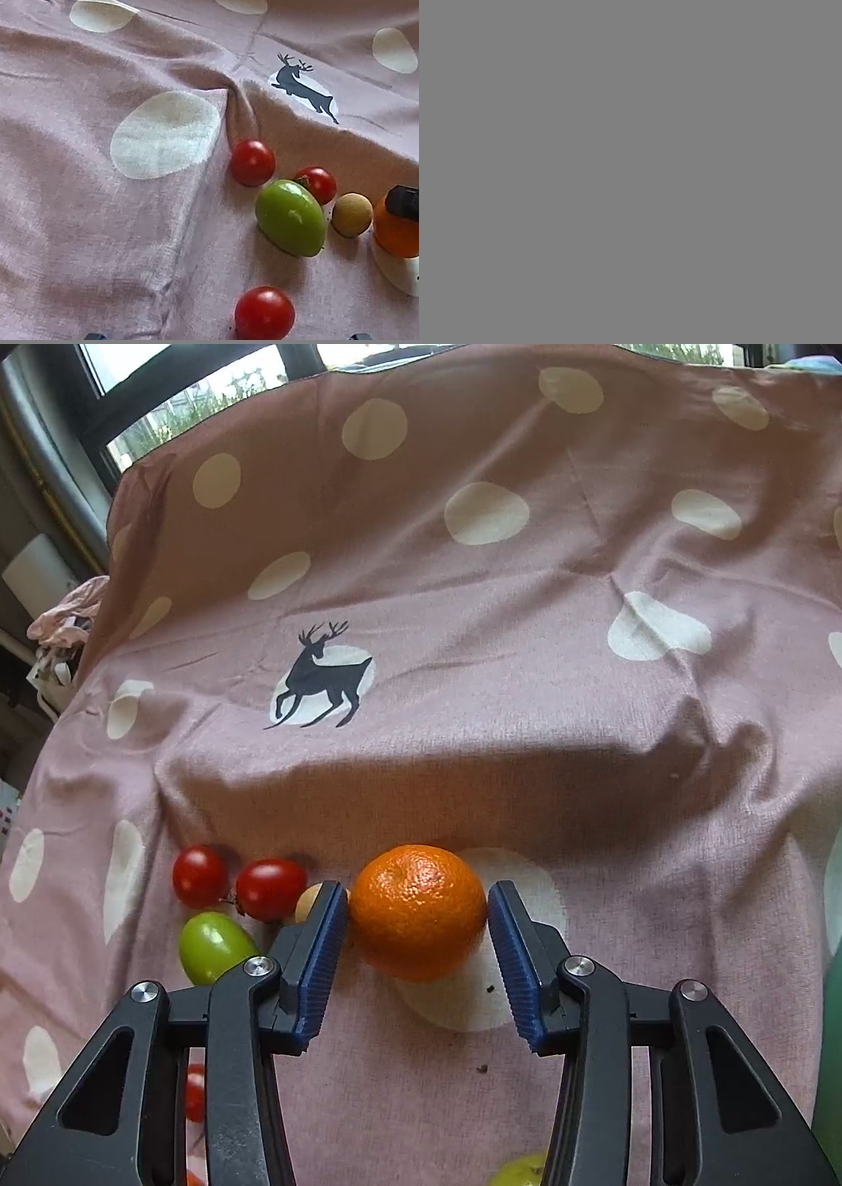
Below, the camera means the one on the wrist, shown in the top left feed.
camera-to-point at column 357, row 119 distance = 13.1 in
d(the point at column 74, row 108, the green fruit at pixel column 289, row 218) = 6.0 in
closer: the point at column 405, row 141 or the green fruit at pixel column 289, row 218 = The green fruit at pixel column 289, row 218
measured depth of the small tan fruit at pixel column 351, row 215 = 9.0 in
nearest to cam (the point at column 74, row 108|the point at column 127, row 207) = The point at column 127, row 207
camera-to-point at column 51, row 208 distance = 7.6 in
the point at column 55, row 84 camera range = 10.1 in
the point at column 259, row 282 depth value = 7.8 in
